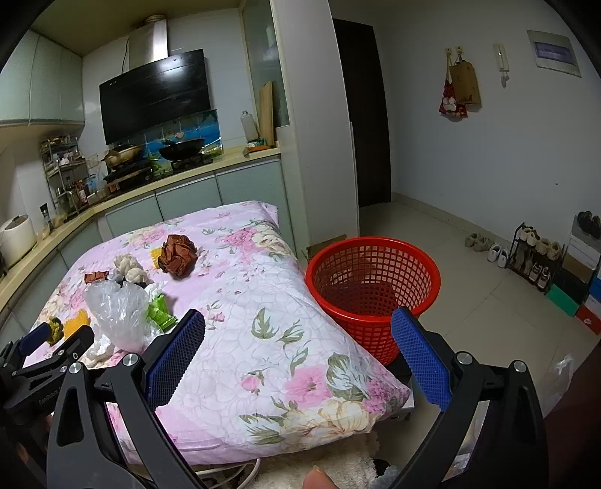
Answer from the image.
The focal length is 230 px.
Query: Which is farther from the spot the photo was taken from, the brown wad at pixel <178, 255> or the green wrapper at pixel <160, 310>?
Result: The brown wad.
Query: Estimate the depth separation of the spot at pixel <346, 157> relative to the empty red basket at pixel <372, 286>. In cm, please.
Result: 67.2 cm.
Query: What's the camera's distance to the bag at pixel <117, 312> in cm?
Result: 19.0 cm.
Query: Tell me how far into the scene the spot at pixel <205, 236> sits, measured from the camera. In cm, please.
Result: 48.3 cm.
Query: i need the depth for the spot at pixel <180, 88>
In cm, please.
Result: 118.5 cm.
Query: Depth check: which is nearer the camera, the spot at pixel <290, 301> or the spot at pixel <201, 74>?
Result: The spot at pixel <290, 301>.
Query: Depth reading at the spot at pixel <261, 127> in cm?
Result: 134.9 cm.
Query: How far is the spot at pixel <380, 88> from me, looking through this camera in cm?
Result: 184.4 cm.
